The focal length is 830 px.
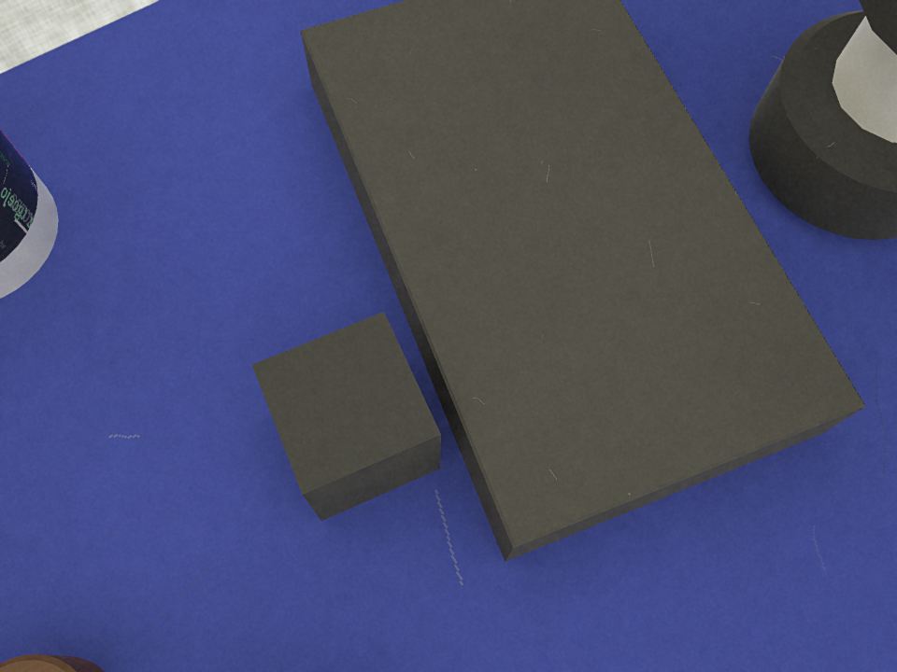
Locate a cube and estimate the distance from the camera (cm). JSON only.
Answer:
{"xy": [349, 415], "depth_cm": 20.7}

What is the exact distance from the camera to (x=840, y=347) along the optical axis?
25.5 centimetres

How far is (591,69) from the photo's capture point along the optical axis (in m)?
0.26

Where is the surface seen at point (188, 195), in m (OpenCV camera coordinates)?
(-0.085, -0.046, 0.272)

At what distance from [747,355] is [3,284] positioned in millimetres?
219

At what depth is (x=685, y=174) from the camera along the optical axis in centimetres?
24.6

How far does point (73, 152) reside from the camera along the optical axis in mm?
278

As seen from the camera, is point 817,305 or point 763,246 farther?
point 817,305

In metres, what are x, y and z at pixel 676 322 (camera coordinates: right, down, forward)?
(0.062, -0.004, 0.227)

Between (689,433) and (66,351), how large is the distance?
18.2 cm

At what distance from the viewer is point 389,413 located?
0.21m

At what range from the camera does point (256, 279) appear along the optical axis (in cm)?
26.1

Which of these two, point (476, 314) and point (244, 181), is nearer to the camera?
point (476, 314)

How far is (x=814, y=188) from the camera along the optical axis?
255mm

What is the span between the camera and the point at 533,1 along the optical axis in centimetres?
27.0

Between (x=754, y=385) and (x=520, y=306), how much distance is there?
0.215 feet

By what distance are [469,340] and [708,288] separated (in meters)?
0.07
